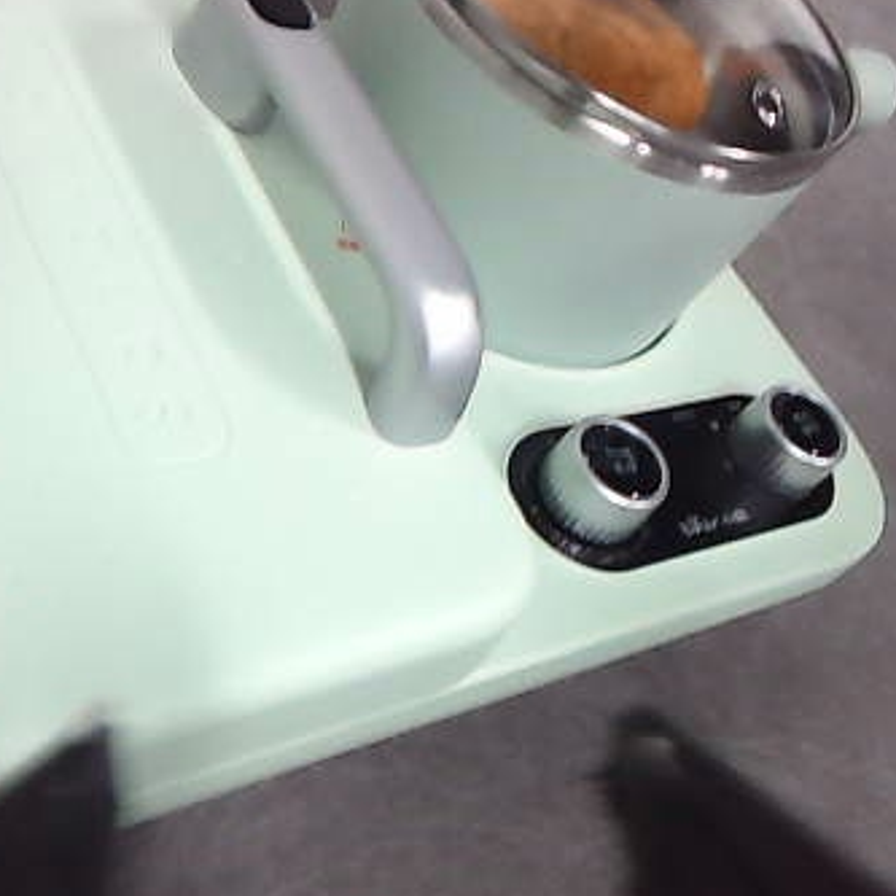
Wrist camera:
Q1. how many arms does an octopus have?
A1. eight

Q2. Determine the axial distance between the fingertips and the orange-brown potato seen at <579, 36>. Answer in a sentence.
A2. The remaining forward travel before the fingers are even with the orange-brown potato seen at <579, 36> is 28.8 centimetres.

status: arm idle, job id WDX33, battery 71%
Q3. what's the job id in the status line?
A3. WDX33

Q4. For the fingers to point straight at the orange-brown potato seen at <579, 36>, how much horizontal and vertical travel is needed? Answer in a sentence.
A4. In its own frame, the gripper should go toward the orange-brown potato seen at <579, 36> by 6.2 centimetres to the right and 6.1 centimetres up.

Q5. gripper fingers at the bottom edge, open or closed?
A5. open

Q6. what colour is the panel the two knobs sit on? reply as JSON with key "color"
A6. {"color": "black"}

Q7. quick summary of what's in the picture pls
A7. A mint green appliance with a silver handle and two knobs sits on a grey surface, with a matching round pot holding an orange-brown item, and two dark gripper fingers at the bottom edge.

